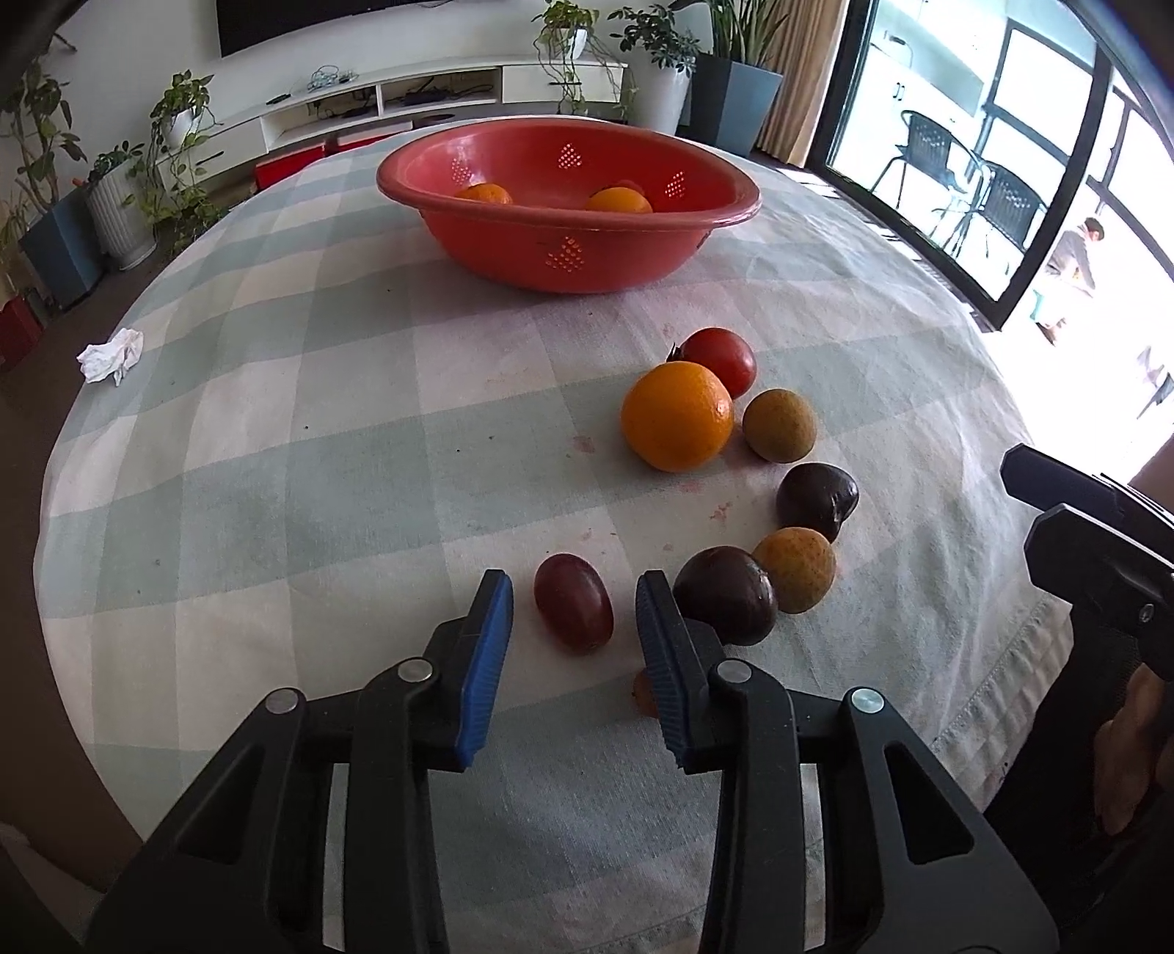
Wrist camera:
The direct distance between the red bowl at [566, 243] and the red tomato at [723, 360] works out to 7.5cm.
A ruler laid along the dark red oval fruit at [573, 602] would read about 2.8cm.
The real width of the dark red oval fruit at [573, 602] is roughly 1.9cm.
